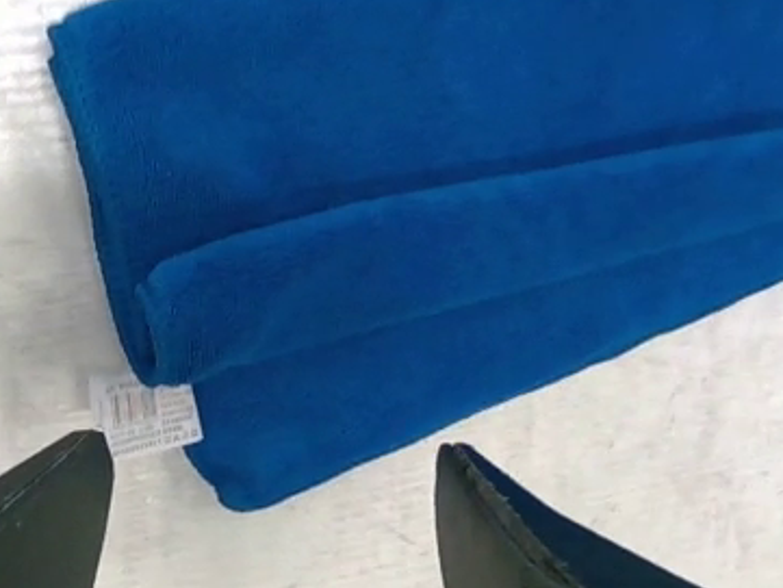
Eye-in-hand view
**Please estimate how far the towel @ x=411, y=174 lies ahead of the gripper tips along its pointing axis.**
4.9 in

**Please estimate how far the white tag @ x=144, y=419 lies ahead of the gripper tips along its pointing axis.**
2.5 in

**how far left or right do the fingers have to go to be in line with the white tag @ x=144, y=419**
1.6 in left

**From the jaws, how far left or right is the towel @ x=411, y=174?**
1.5 in right

